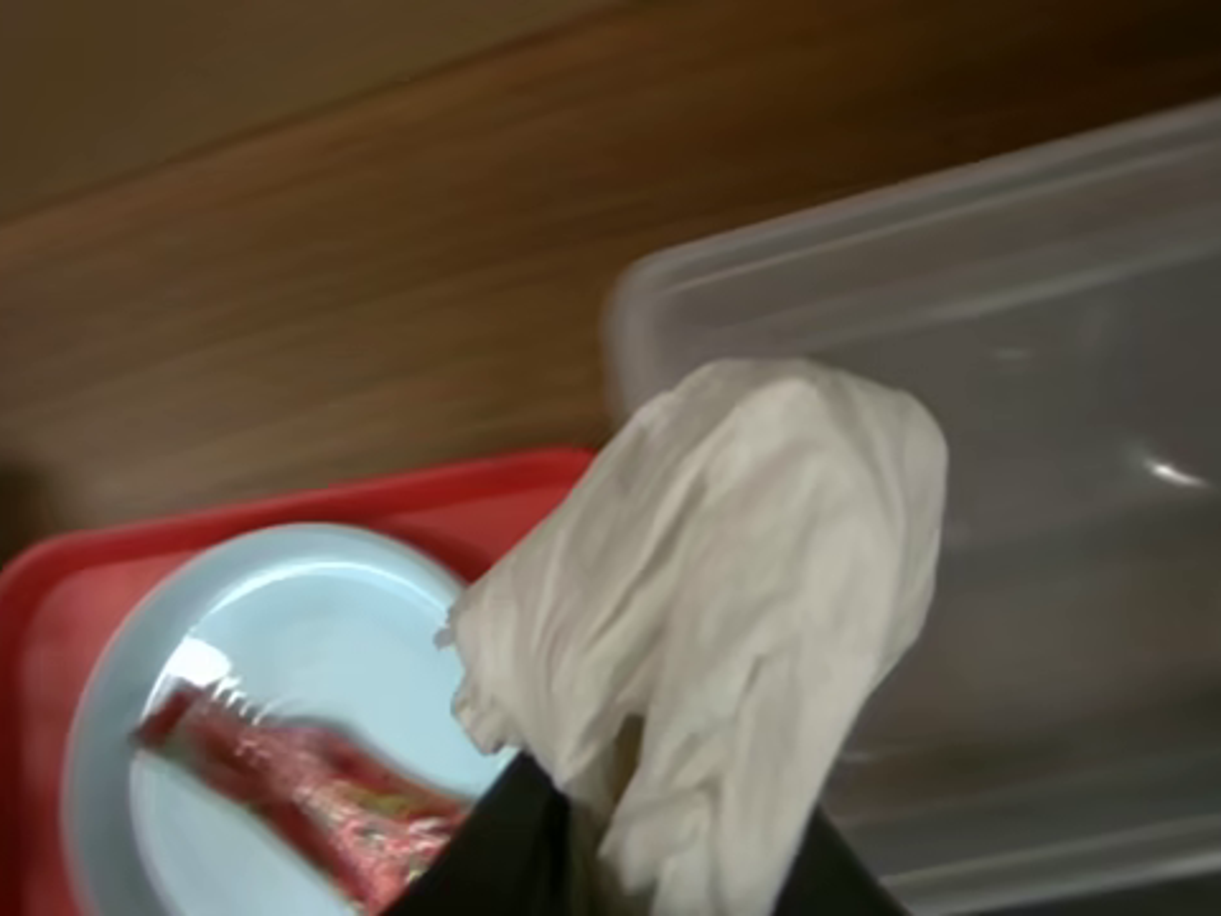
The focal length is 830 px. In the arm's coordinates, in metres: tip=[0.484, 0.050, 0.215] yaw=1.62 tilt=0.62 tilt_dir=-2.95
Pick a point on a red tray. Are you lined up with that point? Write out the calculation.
Red tray: pixel (464, 507)
Spot straight below the gripper: (644, 759)
Gap right in the picture ≈ -0.097 m
Gap up in the picture ≈ 0.058 m
Picture right, in the arm's axes = (cos(yaw), sin(yaw)) = (cos(1.62), sin(1.62)) = (-0.049, 0.999)
Picture up, in the arm's axes = (-sin(yaw), cos(yaw)) = (-0.999, -0.049)
Move = gap right × picture right + gap up × picture up = -0.097 × (-0.049, 0.999) + 0.058 × (-0.999, -0.049) = (-0.053, -0.100) m
Goal = tip + move = (0.484, 0.050) + (-0.053, -0.100) = (0.431, -0.050) m
Distance to move = √((-0.053)² + (-0.100)²) = 0.113 m
Lined up (within 0.02 m)? 0.113 ≥ 0.02, so no
